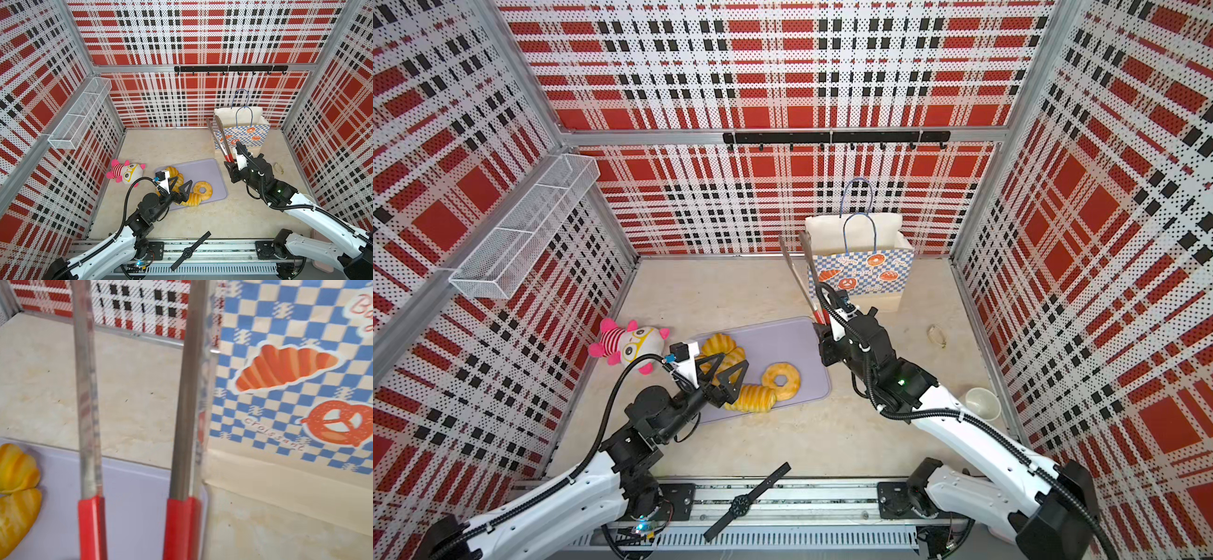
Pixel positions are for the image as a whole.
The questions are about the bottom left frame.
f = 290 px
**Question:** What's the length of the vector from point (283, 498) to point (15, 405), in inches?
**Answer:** 18

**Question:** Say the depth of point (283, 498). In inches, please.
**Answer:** 15

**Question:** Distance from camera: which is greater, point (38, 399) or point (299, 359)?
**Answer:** point (38, 399)

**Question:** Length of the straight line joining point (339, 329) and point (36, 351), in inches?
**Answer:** 23

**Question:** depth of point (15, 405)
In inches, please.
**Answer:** 20

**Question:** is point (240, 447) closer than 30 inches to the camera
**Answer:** Yes.

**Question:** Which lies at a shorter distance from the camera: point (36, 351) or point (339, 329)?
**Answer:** point (339, 329)

